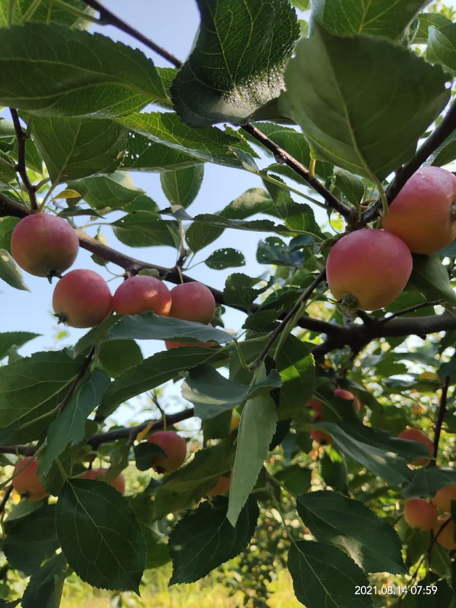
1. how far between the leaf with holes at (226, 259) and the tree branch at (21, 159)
0.212m
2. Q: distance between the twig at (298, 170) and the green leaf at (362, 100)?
0.098m
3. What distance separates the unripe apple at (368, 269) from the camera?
0.288m
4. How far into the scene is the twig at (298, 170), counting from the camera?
0.347m
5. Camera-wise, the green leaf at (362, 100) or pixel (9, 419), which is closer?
The green leaf at (362, 100)
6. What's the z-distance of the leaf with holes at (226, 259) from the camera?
0.547m
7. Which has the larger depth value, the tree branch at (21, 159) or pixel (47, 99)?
The tree branch at (21, 159)
